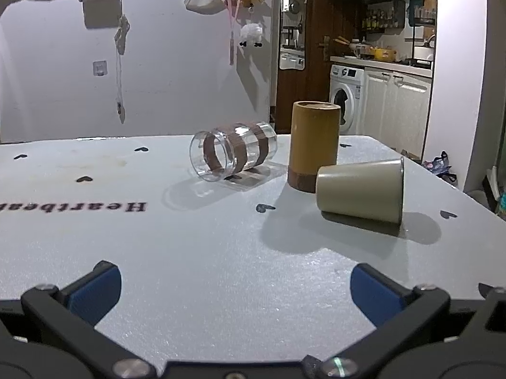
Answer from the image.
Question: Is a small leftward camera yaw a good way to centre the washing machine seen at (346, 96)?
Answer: no

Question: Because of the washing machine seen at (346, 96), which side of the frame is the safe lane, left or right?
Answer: left

